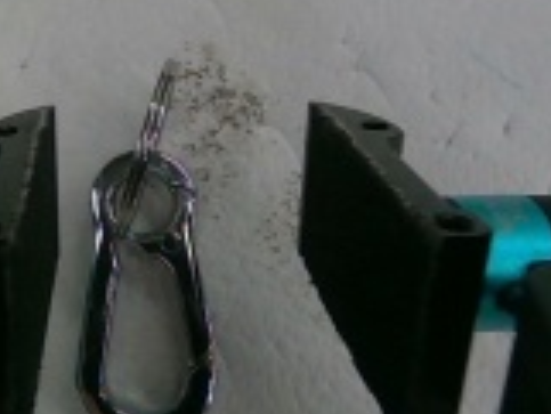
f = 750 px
Prompt: At which pixel can you see the metal carabiner clip, and how far away, in centimetres?
Response: (148, 302), 13.0 cm

Prompt: 8.5 cm — is the spot at (385, 53) closer than that to the camera? Write 1 for yes and 0 for no.
Response: 0

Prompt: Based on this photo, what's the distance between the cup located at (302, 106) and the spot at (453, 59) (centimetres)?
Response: I can't see the cup here.

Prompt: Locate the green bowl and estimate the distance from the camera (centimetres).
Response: This photo doesn't show any green bowl.

